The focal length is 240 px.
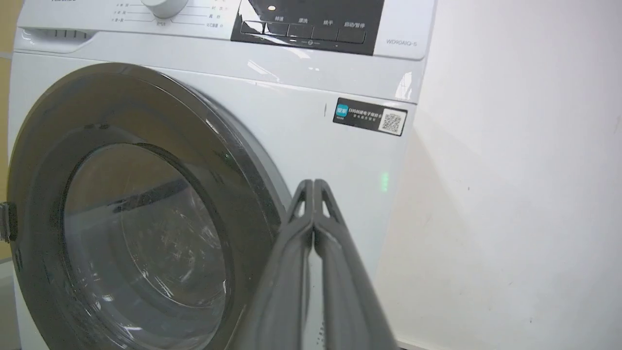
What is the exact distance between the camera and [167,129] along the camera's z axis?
0.224m

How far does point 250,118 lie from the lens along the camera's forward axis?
0.253m

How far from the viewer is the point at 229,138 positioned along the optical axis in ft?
0.661

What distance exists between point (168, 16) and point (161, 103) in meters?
0.131

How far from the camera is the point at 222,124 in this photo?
0.203 m

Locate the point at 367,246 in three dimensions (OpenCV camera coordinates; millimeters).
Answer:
(61, 77, 250)

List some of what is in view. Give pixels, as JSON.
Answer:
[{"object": "dark QR sticker", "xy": [370, 116]}]

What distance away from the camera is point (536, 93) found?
1.664 ft

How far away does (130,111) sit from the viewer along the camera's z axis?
0.237 meters

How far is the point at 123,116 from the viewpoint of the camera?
0.243 meters

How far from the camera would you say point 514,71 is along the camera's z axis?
0.516m

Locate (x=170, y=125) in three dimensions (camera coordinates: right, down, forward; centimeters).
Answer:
(-12.8, -4.4, 22.1)
